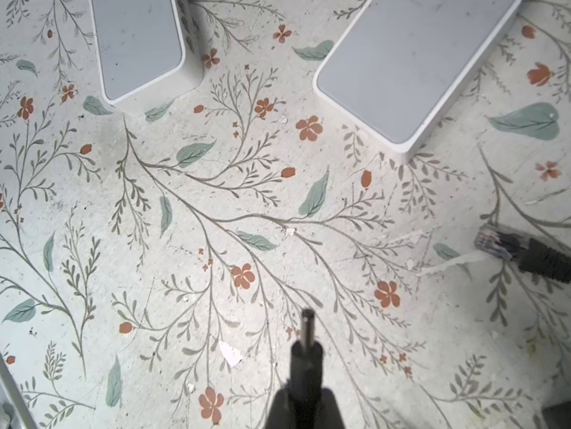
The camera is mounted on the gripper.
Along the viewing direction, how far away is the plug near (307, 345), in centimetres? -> 8.4 centimetres.
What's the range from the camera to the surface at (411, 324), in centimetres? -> 18.3 centimetres.
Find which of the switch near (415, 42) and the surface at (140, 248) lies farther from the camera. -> The surface at (140, 248).
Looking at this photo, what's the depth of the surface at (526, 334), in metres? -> 0.165 metres.
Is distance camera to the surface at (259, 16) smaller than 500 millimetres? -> Yes.
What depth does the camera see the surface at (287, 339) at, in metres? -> 0.205 metres.
